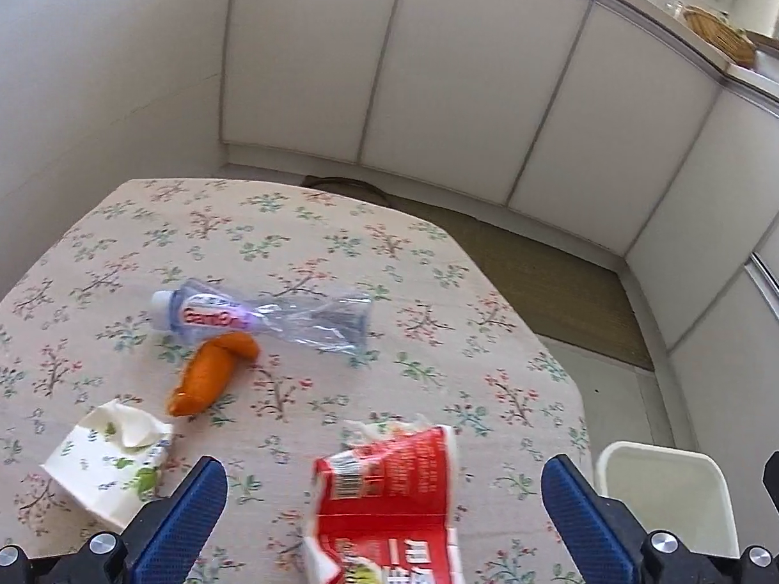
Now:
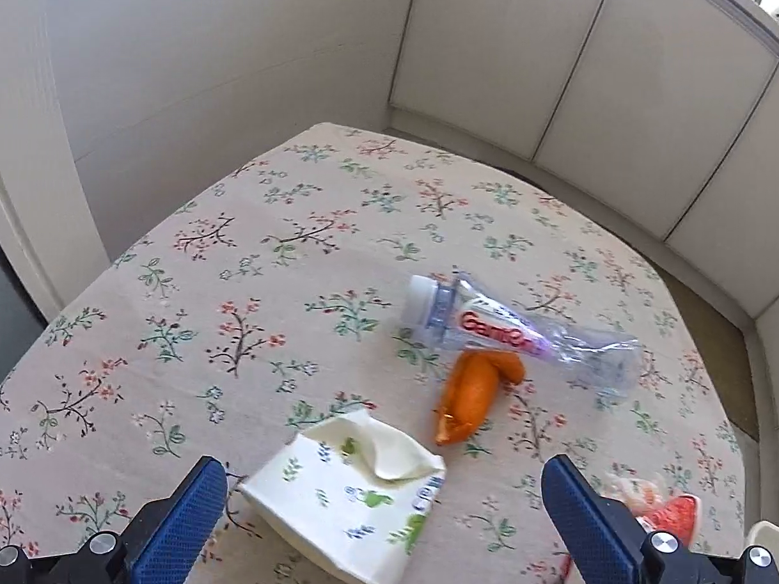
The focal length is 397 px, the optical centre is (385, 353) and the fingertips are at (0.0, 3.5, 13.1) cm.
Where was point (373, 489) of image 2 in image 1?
[123, 457]
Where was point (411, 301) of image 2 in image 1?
[154, 312]
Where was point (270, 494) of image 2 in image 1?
[54, 469]
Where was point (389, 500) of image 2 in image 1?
[132, 462]
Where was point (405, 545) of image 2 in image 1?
[135, 491]
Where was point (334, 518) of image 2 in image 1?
[90, 478]
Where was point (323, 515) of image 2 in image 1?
[84, 476]
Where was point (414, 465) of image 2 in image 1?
[147, 433]
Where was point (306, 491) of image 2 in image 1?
[74, 461]
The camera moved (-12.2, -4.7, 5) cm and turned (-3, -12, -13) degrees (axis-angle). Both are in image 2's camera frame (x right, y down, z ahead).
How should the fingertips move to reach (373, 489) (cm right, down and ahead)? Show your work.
In image 1: (123, 457)
Lens distortion: too large to triangulate
Depth by eye ≈ 18.1 cm
Right of the camera ≈ -0.6 cm
Down from the camera ≈ 6.5 cm
Offset = (right, down, depth) - fingertips = (-0.6, 6.5, 18.1) - (0.0, 3.5, 13.1) = (-0.6, 3.0, 5.0) cm
Between the fingers? no
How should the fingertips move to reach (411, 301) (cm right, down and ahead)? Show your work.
In image 1: (154, 312)
Lens distortion: too large to triangulate
Depth by eye ≈ 24.4 cm
Right of the camera = (x - centre x) · depth / focal length = (411 - 385) · 24.4 / 397 = 1.6 cm
Down from the camera = (y - centre y) · depth / focal length = (301 - 353) · 24.4 / 397 = -3.2 cm
Offset = (right, down, depth) - fingertips = (1.6, -3.2, 24.4) - (0.0, 3.5, 13.1) = (1.6, -6.7, 11.3) cm
Between the fingers? no
